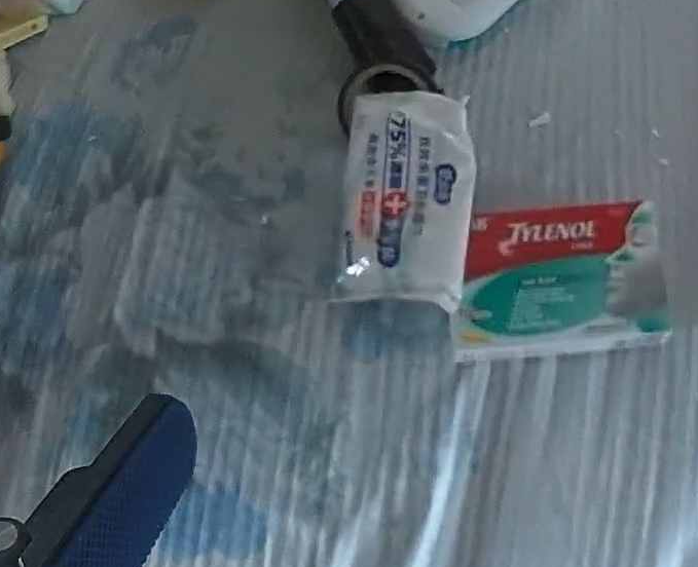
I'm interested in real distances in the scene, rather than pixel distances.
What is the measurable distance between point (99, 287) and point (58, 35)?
0.722 feet

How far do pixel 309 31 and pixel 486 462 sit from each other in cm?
28.6

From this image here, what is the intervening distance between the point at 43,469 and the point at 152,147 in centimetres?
20.5

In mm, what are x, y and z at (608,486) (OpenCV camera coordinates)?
(118, 99, 271)

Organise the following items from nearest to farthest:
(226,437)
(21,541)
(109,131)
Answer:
(21,541), (226,437), (109,131)

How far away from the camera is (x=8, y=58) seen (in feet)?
1.400

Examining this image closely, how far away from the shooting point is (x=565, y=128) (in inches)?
13.19

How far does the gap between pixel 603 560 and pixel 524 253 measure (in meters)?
0.156

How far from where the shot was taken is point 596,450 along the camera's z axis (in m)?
0.277

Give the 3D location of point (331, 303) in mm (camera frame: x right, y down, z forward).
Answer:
(-9, 10, 325)

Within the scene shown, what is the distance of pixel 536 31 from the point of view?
0.360 m

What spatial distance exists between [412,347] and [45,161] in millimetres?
272

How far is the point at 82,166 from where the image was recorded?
38.2cm

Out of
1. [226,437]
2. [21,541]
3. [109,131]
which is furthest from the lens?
[109,131]

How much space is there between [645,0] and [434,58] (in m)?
0.153

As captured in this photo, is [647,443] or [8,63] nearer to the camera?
[647,443]

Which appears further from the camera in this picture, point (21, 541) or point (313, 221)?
point (313, 221)

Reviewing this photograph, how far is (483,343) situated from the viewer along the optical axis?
0.294 m

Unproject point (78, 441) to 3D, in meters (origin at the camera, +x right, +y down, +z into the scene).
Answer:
(-0.152, 0.089, 0.322)

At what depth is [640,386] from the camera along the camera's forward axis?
282 millimetres

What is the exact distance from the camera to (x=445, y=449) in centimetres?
29.1

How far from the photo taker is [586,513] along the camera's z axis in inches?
10.57

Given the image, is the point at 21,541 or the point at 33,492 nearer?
the point at 21,541
